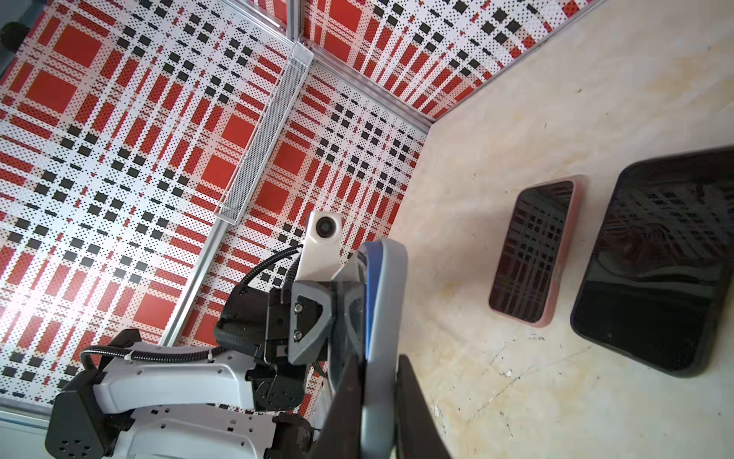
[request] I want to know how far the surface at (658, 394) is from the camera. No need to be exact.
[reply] 6 inches
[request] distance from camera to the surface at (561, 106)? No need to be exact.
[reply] 13 inches
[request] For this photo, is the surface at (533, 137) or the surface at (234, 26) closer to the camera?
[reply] The surface at (533, 137)
